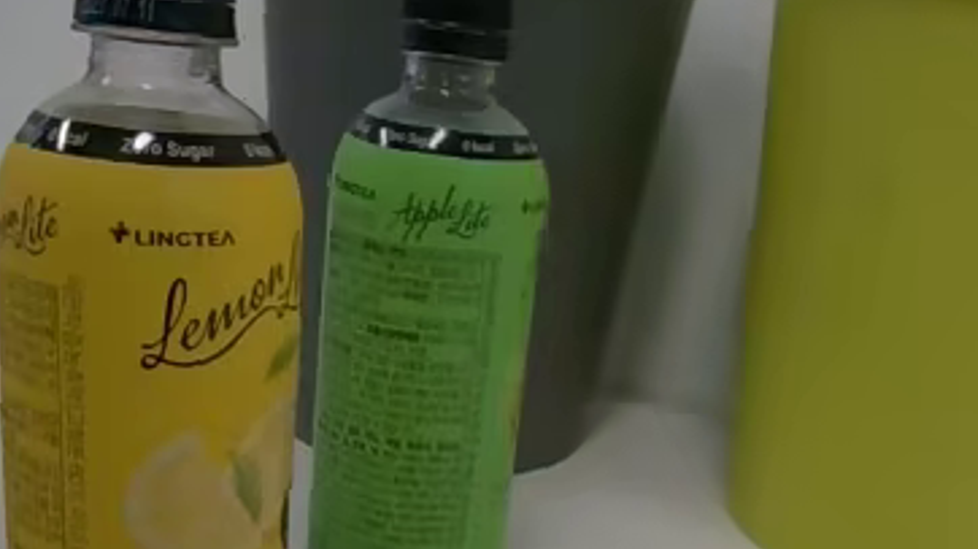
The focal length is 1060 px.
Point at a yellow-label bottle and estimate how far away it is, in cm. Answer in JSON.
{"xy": [149, 404], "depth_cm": 21.1}
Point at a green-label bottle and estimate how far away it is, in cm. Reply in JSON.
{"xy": [420, 336], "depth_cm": 29.5}
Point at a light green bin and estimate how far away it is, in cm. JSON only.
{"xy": [949, 309], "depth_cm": 36.9}
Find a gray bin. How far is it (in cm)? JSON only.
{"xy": [568, 190], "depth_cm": 44.2}
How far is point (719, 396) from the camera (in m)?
0.603
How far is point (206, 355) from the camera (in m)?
0.212
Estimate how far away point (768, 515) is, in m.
0.446
